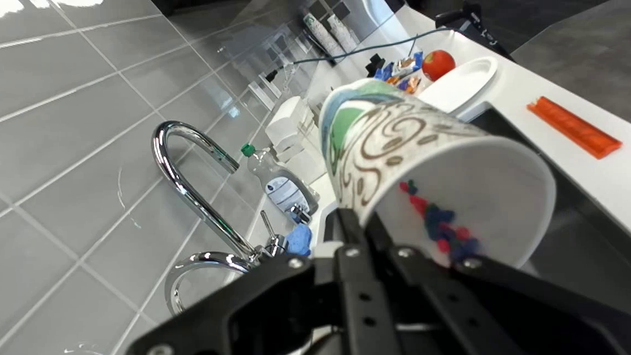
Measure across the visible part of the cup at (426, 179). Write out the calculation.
True span ≈ 11.5 cm
Edge pixels: (320, 131), (544, 233)
Apparent span = √((544 − 320)² + (233 − 131)²) = 246 px
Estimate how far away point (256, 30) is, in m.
1.81
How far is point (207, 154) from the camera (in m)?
0.92
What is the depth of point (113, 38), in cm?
89.1
